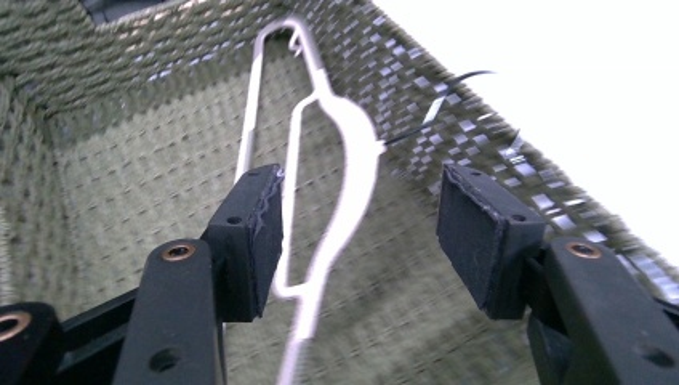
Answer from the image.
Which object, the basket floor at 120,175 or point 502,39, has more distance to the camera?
point 502,39
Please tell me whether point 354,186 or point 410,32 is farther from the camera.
point 354,186
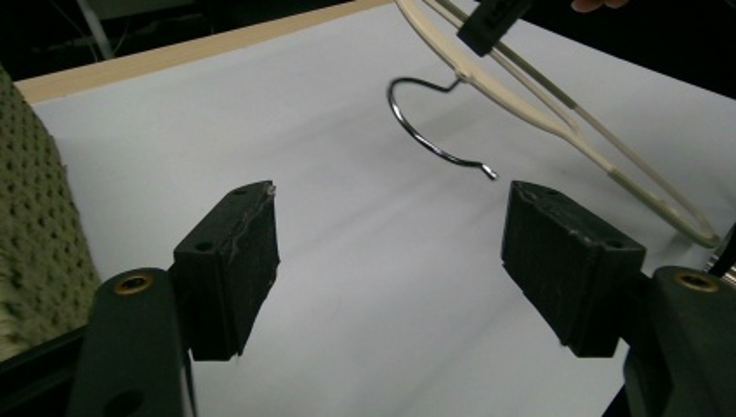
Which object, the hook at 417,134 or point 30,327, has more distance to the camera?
hook at 417,134
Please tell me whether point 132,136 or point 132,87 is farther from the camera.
point 132,87
